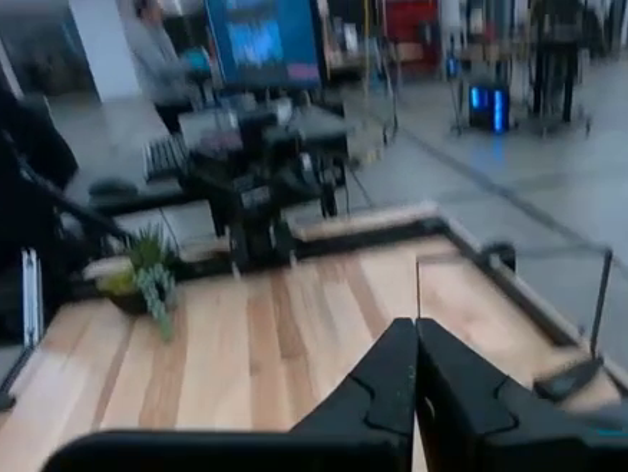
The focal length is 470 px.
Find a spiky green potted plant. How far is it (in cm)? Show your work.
Pixel: (138, 289)
Endpoints: (129, 314), (177, 257)
Apparent size = sqrt((177 - 129)^2 + (314 - 257)^2) = 75 px
Physical size: about 12.2 cm
Distance from the camera = focal length * physical size / apparent size = 470 * 12.2 / 75 = 76.5 cm
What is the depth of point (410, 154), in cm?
485.9
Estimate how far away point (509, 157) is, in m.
4.549
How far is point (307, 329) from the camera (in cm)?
70.3
